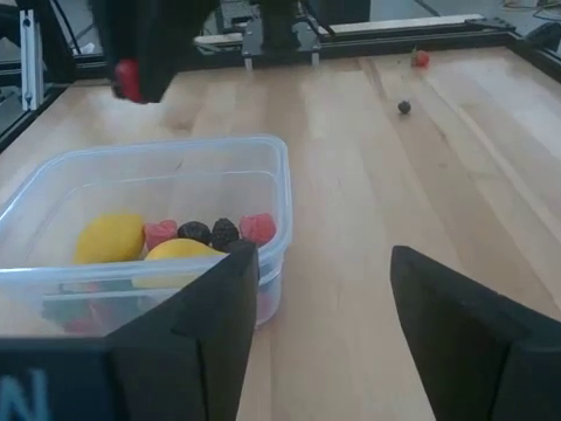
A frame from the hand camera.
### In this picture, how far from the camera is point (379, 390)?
Estimated at 20.6 centimetres.

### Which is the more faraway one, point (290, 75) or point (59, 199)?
Probably point (290, 75).

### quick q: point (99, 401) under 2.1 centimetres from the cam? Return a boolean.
false

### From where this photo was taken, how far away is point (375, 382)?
Its depth is about 20.9 centimetres.

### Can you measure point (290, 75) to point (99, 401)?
Roughly 57.3 centimetres.

